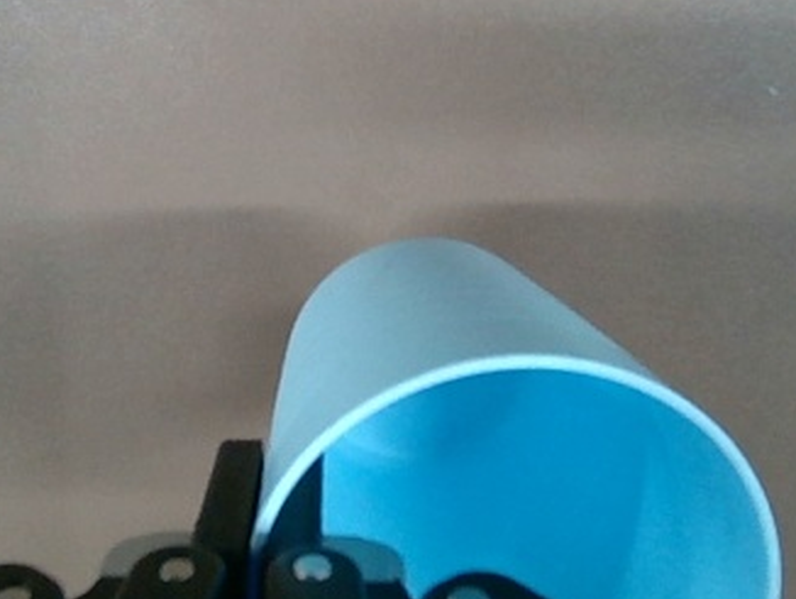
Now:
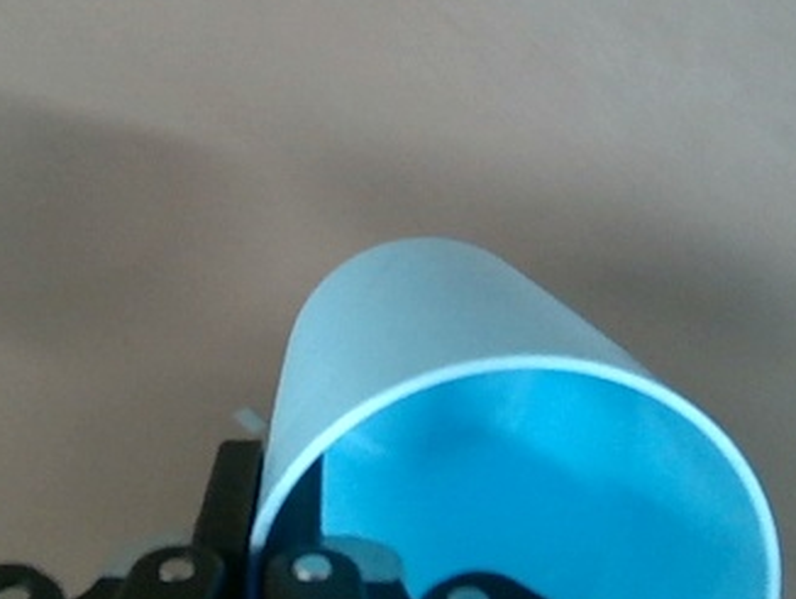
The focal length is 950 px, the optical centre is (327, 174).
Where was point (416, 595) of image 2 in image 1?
moved
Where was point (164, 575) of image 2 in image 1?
on the gripper
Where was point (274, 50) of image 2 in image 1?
out of view
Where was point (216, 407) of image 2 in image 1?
out of view
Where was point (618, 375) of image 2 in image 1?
moved
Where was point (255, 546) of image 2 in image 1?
on the gripper
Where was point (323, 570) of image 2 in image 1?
on the gripper
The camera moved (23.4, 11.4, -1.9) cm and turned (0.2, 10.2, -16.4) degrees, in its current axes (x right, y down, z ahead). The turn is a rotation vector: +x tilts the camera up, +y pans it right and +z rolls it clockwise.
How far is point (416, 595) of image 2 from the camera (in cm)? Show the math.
Same point in image 1: it moved, so can't triangulate
Estimated depth ≈ 18.0 cm
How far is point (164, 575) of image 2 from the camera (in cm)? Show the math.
Same point in image 1: it moves with the camera, so can't triangulate
Estimated depth ≈ 11.7 cm
